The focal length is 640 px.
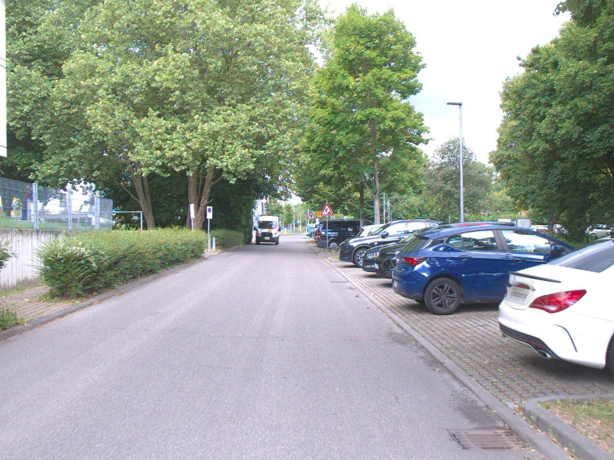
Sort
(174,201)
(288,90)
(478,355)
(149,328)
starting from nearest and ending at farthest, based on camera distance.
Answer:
1. (478,355)
2. (149,328)
3. (288,90)
4. (174,201)

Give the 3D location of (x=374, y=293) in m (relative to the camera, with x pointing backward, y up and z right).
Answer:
(-15.15, -1.43, 1.59)

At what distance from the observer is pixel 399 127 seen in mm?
27195

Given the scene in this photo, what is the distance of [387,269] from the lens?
1633 centimetres

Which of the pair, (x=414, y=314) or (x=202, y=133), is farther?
(x=202, y=133)

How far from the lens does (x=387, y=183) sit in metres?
34.3

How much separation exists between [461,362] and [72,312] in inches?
279

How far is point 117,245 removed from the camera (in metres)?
14.4

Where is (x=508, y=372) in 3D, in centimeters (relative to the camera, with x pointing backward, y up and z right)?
(-687, -145, 215)

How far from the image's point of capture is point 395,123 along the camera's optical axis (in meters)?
27.1

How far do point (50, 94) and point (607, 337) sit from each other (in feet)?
133

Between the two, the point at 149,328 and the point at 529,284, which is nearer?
the point at 529,284

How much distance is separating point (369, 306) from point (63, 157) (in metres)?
33.6

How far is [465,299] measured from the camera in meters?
11.2

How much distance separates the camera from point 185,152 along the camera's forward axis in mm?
35510

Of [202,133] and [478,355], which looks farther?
[202,133]

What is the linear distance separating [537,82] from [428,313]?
22464mm

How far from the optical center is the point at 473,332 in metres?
9.21

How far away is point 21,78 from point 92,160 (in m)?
7.07

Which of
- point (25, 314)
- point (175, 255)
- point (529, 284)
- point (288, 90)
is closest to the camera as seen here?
point (529, 284)

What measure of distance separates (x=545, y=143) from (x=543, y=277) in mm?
21739

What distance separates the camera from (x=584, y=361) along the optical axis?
604 centimetres

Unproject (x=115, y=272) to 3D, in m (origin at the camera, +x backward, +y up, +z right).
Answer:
(-14.33, -0.91, -4.28)
